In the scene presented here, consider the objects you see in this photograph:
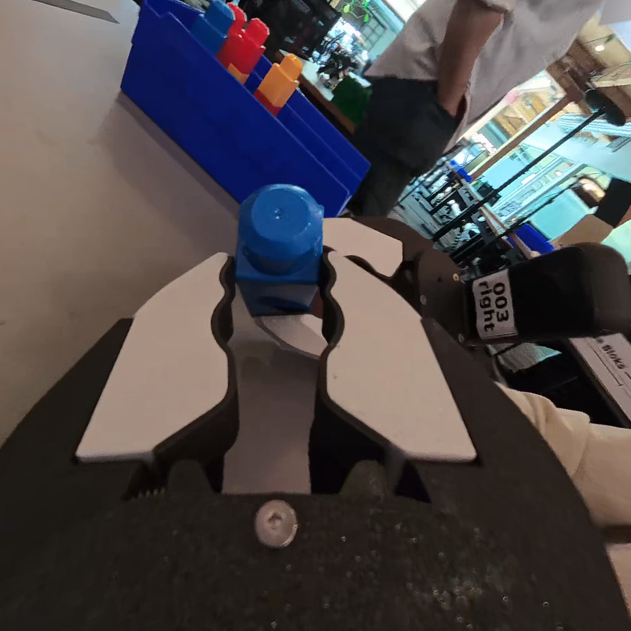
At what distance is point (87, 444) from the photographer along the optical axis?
0.062m

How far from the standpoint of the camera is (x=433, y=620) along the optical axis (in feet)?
0.151

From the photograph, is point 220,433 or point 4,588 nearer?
point 4,588

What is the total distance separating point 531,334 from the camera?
0.203m

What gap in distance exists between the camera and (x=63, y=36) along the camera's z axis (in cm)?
32.9

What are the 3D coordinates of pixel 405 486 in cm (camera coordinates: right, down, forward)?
(1.6, 3.1, 6.9)

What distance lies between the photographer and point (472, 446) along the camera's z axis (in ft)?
0.226

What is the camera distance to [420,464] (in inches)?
2.59

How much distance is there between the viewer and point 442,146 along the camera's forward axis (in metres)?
1.027

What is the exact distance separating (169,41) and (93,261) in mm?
250

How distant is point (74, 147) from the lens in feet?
0.835

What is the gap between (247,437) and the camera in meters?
0.228

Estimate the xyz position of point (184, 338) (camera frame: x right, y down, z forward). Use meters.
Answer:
(-0.033, 0.005, 0.084)

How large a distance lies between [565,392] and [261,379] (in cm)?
73.6

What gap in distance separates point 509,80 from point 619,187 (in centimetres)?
157.6

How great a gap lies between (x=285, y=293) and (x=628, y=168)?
6.484 metres

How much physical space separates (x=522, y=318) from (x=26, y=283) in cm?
27.6

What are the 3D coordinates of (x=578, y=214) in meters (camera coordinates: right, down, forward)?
(2.786, -1.112, 3.976)

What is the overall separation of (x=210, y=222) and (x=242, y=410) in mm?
190
